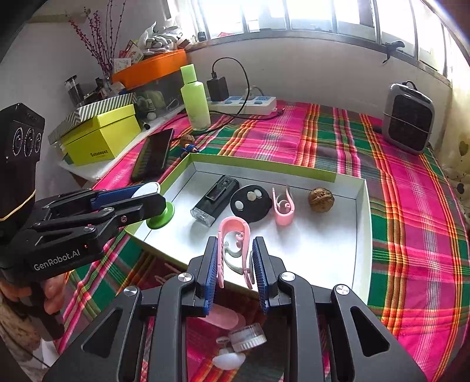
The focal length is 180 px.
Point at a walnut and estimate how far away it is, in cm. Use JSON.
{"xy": [320, 198], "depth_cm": 17.6}
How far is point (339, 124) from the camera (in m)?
0.324
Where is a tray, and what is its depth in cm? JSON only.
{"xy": [327, 248], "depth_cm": 16.0}
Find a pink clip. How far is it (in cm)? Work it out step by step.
Pixel: (283, 206)
Endpoints: (273, 207), (294, 205)
Size in pixels = sqrt((294 - 273)**2 + (207 - 205)**2) = 21 px
Real size ~ 2.3 cm
Depth = focal length * real size / size in pixels = 180 * 2.3 / 21 = 19.7 cm
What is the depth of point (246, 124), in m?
0.363
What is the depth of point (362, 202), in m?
0.165
